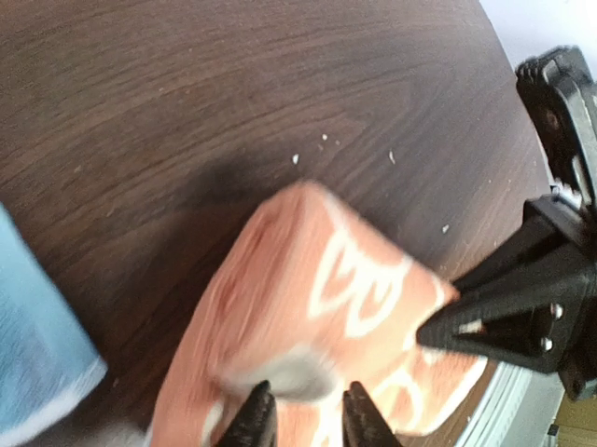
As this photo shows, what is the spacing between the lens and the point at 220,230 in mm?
117

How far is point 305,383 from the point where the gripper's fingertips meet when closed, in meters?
0.004

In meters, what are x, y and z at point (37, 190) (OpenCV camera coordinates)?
(-0.090, -0.014, 0.078)

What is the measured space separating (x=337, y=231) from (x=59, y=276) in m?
0.094

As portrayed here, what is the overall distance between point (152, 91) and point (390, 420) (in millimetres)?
175

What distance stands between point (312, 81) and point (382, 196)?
72 mm

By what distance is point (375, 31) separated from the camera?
17.9 cm

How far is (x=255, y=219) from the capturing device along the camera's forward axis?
0.099 m

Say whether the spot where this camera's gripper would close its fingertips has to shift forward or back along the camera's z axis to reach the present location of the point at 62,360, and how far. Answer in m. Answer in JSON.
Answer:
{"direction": "back", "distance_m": 0.020}

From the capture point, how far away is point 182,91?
109 mm

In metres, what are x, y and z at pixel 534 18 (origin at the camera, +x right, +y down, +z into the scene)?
(0.341, -0.321, 0.305)

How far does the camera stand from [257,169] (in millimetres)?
127

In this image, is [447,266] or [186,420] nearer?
[186,420]

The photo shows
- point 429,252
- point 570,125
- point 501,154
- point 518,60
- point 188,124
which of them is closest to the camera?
point 570,125

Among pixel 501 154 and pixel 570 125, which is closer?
pixel 570 125

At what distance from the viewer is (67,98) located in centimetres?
8.3

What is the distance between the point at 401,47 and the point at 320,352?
0.683 ft

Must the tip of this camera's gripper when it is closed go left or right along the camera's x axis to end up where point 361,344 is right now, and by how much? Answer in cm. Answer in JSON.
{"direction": "right", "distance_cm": 1.8}

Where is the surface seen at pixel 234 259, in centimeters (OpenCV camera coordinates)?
(-2.2, 0.8, 9.5)

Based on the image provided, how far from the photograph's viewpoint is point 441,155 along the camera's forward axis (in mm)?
208

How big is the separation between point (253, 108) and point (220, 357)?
9.9 centimetres

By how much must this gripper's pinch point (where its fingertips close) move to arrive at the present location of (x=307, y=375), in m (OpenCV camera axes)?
(-0.001, -0.007, 0.002)

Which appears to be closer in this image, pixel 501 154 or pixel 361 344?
pixel 361 344

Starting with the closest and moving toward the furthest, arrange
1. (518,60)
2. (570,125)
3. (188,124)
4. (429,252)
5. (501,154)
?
(570,125) → (188,124) → (429,252) → (501,154) → (518,60)

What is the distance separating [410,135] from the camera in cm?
18.8

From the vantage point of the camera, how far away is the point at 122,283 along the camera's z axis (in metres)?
0.095

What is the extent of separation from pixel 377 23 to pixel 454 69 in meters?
0.106
